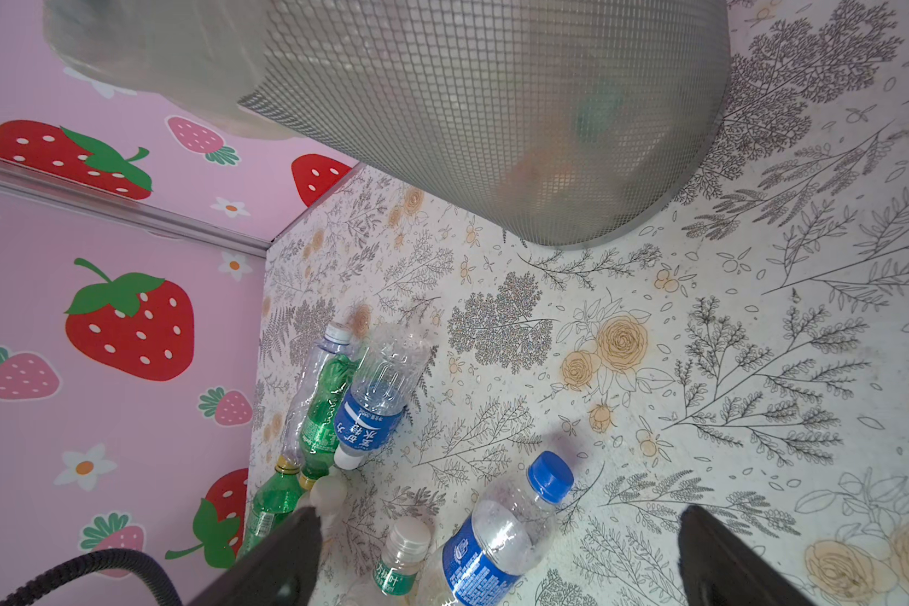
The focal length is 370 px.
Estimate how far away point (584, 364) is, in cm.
29.6
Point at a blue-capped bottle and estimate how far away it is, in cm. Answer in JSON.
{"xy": [500, 543], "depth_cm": 26.1}
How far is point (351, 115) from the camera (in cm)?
14.4
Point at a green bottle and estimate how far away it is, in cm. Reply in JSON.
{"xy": [278, 495], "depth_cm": 50.8}
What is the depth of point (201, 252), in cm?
75.4
